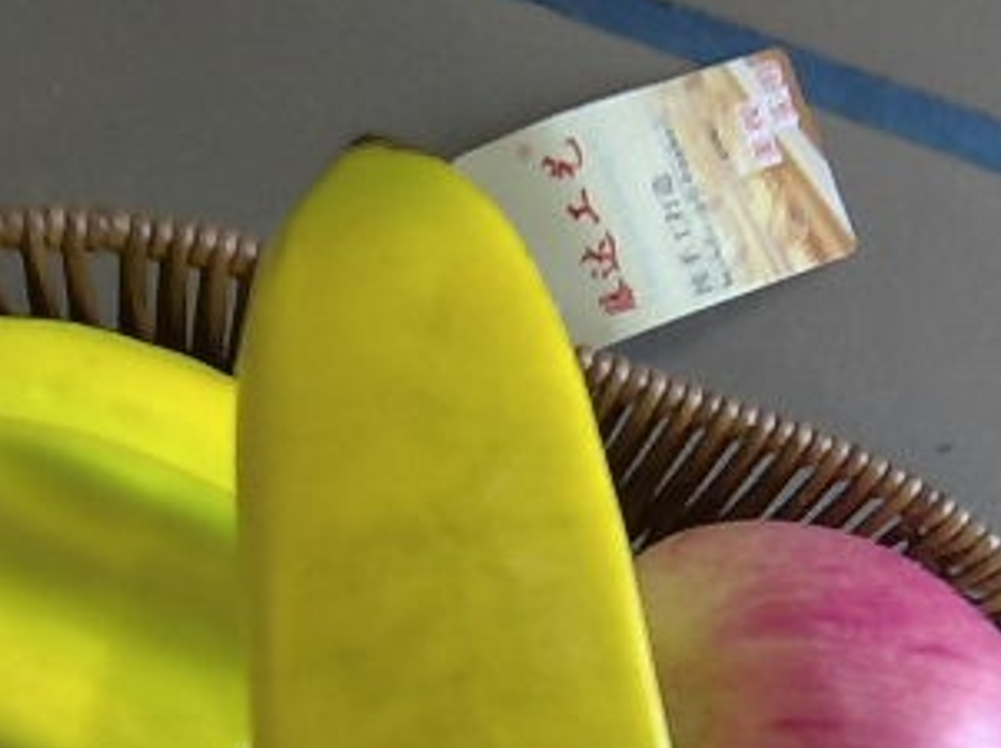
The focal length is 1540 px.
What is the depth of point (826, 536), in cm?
23.4
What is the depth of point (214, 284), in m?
0.24
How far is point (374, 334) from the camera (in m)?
0.13
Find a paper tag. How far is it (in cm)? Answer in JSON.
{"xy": [673, 197], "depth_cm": 28.7}
